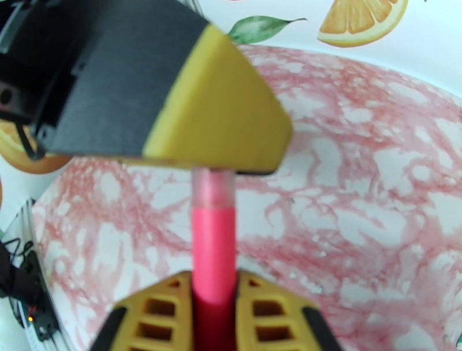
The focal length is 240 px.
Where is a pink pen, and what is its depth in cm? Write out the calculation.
Position in the image: (213, 188)
Opposite edges: (193, 259), (235, 259)
Apparent size = 235 − 193 = 42 px
True size ≈ 1.3 cm
Depth = focal length × true size / apparent size = 240 × 1.3 / 42 = 7.4 cm
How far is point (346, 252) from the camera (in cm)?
20.2
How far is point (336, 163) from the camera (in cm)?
27.2
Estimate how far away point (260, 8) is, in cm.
49.2
